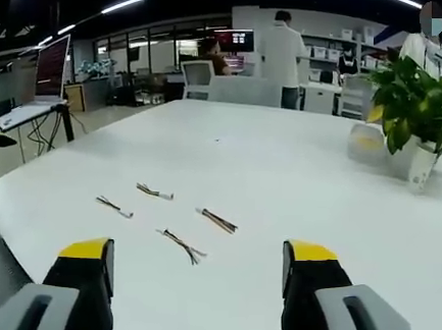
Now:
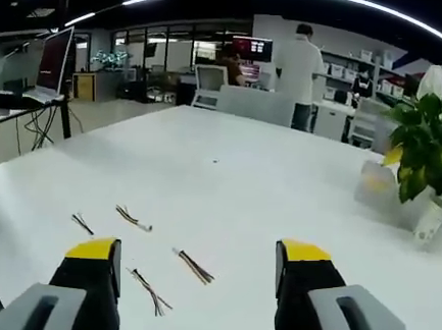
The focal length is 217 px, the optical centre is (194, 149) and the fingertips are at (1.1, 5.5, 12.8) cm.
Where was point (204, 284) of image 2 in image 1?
[229, 233]
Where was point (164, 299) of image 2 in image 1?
[198, 249]
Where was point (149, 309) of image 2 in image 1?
[185, 259]
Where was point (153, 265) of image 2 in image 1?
[181, 224]
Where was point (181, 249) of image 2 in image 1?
[203, 208]
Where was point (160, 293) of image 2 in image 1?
[193, 245]
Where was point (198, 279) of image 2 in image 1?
[223, 230]
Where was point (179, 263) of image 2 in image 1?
[203, 219]
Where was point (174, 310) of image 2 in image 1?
[208, 256]
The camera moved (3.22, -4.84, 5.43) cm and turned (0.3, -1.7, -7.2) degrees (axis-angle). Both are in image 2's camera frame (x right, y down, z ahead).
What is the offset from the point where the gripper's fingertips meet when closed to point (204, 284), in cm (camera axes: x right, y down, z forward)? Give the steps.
Match in image 1: (229, 233)
Lens distortion: too large to triangulate
Depth by eye ≈ 25.2 cm
Right of the camera ≈ 1.4 cm
Down from the camera ≈ 18.4 cm
Offset = (right, down, depth) − fingertips = (1.4, 18.4, 25.2) − (1.1, 5.5, 12.8) = (0.3, 12.9, 12.4) cm
Is that point where the fingertips would close? no
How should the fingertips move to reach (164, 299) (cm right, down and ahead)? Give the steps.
Match in image 1: (198, 249)
Lens distortion: too large to triangulate
Depth by eye ≈ 22.4 cm
Right of the camera ≈ -3.7 cm
Down from the camera ≈ 19.2 cm
Offset = (right, down, depth) − fingertips = (-3.7, 19.2, 22.4) − (1.1, 5.5, 12.8) = (-4.8, 13.7, 9.6) cm
Is that point where the fingertips would close? no
